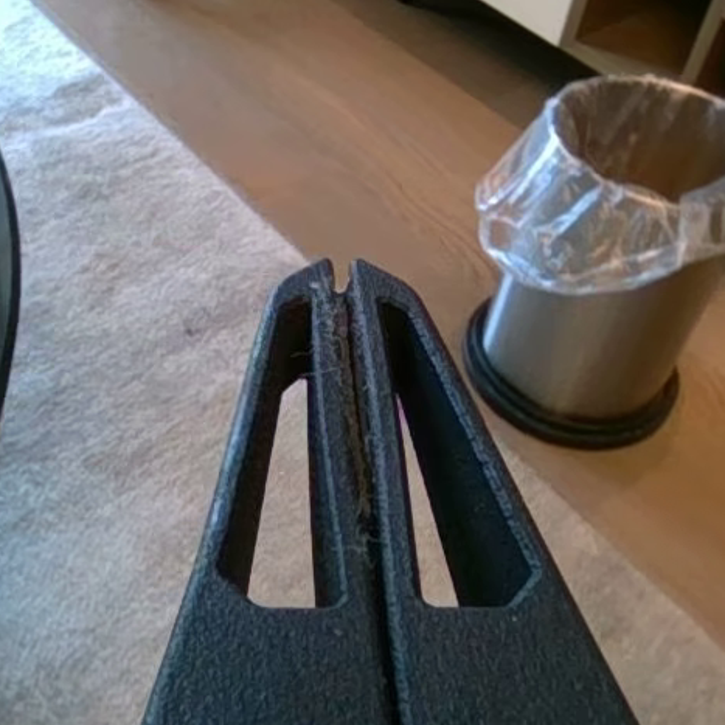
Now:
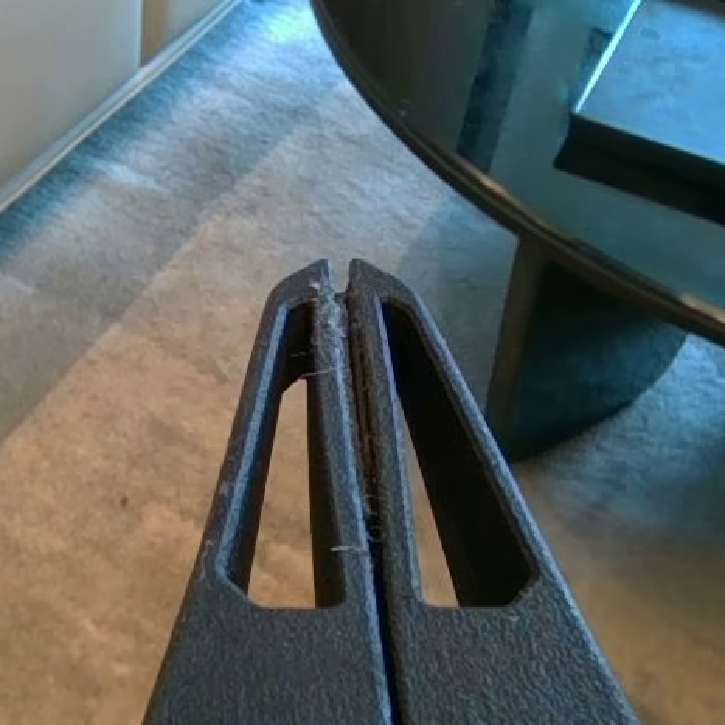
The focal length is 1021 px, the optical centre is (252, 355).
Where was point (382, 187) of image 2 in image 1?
[93, 219]
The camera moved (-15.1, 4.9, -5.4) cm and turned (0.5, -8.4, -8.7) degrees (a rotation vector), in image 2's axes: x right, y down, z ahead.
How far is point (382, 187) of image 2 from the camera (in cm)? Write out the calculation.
In image 1: (93, 219)
Lens distortion: small
Without the rotation = (93, 219) rotated by (-0.5, 8.4, 8.7) degrees = (265, 218)
Shift in x = 265 - 382 = -117 px
Pixels from centre = 265 - 252 = 13 px
Depth = (focal length · move right - pixels from centre · move ahead) / shift = (1021 · (-15.1) - 13 · (-5.4)) / (-117) = (-15417.1 - (-70.2)) / (-117) = -15346.9 / (-117) = 131.2 cm
